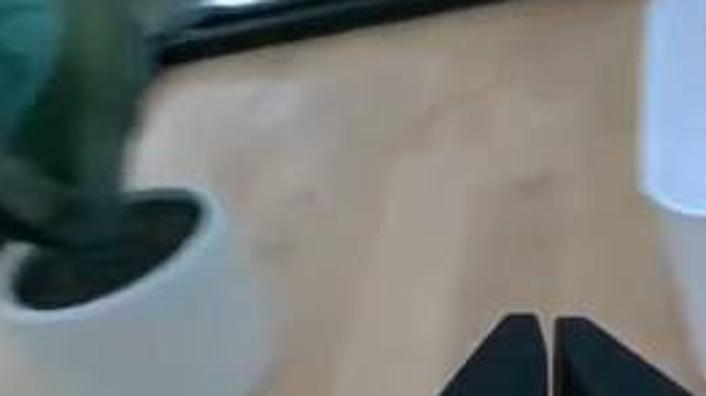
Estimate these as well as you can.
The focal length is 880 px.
Is pixel 392,90 nearer to the point the photo was taken from than pixel 33,219?
=> No
Looking at this photo, is pixel 300,41 farther from the camera than pixel 639,82?
=> Yes
Which one is closer up, pixel 394,386 or pixel 362,146?
=> Comparing how far pixel 394,386 and pixel 362,146 are from the camera, the nearer is pixel 394,386.
distance camera pixel 63,66
=> Measured from the camera, pixel 63,66 is 31.1 centimeters away.
